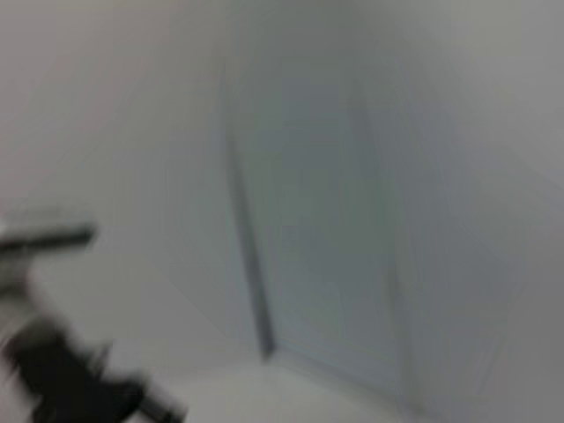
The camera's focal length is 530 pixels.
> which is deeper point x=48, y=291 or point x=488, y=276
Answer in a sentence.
Point x=48, y=291 lies farther out.
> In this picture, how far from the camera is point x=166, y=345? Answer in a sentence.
The camera is 94.0 centimetres from point x=166, y=345.
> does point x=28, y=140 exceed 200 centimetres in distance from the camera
No
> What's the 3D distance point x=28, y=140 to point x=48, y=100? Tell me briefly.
Around 7.6 centimetres.
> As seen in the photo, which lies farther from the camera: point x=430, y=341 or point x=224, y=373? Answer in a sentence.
It would be point x=224, y=373.
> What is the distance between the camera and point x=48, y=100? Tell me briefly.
Close to 88.5 centimetres.
